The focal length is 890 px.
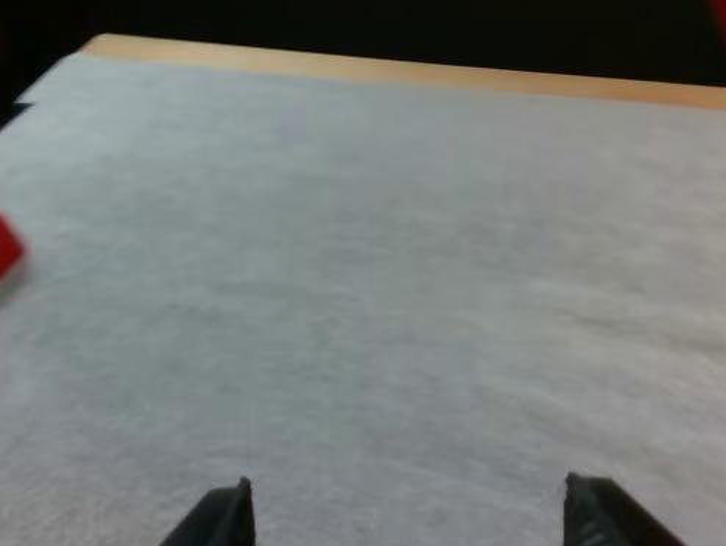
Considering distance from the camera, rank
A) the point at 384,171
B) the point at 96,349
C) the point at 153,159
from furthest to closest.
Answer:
the point at 153,159, the point at 384,171, the point at 96,349

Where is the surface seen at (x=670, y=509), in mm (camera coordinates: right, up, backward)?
(154, -119, -449)

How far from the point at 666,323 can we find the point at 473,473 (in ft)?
0.50

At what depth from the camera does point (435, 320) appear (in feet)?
1.88

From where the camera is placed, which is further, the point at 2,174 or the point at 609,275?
the point at 2,174

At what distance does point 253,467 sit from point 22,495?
0.14 meters

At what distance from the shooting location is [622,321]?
1.777ft

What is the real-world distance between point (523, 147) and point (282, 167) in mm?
194

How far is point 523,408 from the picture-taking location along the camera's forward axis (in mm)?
510

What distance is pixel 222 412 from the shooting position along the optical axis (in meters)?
0.56

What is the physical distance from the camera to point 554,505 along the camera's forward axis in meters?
0.46

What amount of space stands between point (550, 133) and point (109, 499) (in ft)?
1.35

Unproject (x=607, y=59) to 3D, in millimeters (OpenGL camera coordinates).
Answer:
(272, 237, -1006)

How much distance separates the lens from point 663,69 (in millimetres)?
991

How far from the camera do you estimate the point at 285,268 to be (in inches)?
25.19

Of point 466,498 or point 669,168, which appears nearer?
point 466,498

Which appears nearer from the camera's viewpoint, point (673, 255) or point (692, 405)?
point (692, 405)

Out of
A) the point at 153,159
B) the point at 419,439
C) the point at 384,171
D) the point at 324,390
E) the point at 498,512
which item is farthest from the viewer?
the point at 153,159

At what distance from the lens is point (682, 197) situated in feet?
2.00

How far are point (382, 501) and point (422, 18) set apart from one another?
0.73m

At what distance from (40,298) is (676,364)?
1.481 feet

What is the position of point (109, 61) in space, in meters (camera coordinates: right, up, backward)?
(-0.260, 0.217, -0.929)

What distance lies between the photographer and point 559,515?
0.46m
